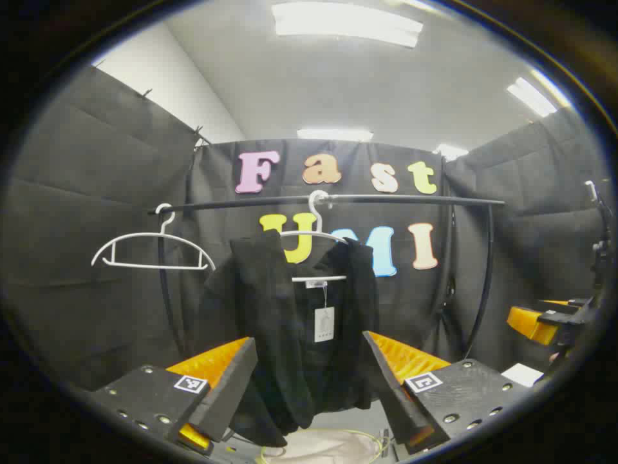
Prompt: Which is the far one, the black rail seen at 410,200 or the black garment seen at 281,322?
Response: My answer is the black rail.

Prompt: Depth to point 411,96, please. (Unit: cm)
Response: Around 187.9 cm.

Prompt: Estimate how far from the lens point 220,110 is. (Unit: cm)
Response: About 221.4 cm from the camera.

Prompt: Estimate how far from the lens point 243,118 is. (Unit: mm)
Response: The camera is 2696 mm from point 243,118.

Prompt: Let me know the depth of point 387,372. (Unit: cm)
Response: About 8.1 cm.

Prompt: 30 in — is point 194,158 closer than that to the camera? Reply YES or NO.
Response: NO

